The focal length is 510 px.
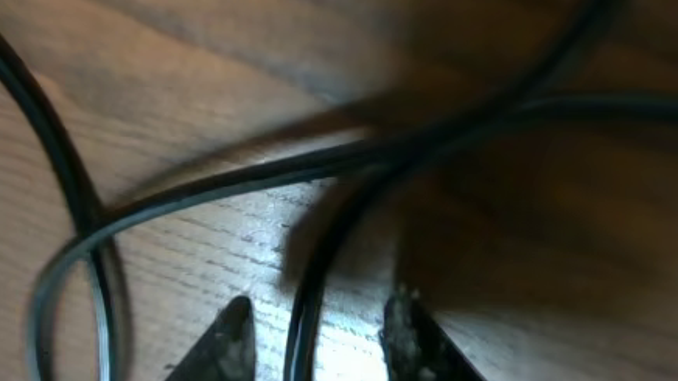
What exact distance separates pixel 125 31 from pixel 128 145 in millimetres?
24

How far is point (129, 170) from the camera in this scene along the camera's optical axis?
110mm

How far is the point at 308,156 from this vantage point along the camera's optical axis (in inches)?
3.87

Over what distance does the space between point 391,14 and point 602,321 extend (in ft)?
0.220

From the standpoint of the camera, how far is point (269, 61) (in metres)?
0.095

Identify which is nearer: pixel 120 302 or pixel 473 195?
pixel 473 195

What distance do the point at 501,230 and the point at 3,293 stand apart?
0.126 metres

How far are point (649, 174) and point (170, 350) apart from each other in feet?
0.352

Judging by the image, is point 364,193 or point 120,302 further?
point 120,302

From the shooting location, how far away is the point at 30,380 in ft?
0.447

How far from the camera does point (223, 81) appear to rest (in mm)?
99

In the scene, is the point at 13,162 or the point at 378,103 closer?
the point at 378,103

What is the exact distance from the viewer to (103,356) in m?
0.125

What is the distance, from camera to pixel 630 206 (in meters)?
0.088

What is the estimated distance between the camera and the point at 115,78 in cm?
10.4

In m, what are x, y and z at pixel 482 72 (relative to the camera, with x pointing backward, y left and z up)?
(-0.087, -0.025, 0.020)

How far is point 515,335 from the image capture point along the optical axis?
10.0 centimetres

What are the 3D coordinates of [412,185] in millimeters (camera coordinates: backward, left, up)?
(-96, -14, 1)

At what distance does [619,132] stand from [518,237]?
24mm

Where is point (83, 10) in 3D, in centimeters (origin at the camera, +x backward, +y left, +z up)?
(-10.2, 5.4, 3.8)
